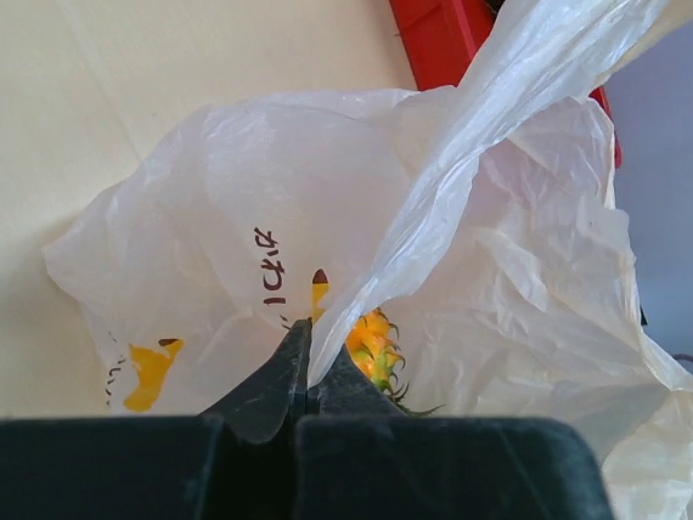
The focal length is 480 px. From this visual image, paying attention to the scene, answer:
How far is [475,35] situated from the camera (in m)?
0.58

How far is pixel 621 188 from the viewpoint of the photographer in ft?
2.33

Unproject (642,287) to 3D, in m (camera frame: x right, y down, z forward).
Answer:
(0.466, 0.043, 0.752)

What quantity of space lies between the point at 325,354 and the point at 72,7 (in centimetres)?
29.4

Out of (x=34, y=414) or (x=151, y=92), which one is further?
(x=151, y=92)

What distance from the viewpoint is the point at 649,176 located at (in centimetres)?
67.9

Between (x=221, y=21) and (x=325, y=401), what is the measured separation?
348mm

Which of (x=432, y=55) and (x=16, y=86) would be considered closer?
(x=16, y=86)

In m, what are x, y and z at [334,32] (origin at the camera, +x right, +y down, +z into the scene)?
(-0.010, -0.203, 0.428)

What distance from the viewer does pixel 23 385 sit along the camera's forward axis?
0.24 meters

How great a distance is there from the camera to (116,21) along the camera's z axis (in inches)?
11.87

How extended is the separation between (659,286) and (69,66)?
0.80 metres

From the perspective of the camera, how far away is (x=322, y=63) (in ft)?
1.36

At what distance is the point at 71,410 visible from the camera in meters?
0.26

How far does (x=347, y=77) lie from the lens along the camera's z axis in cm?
43.1

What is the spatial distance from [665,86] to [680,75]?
1.8cm
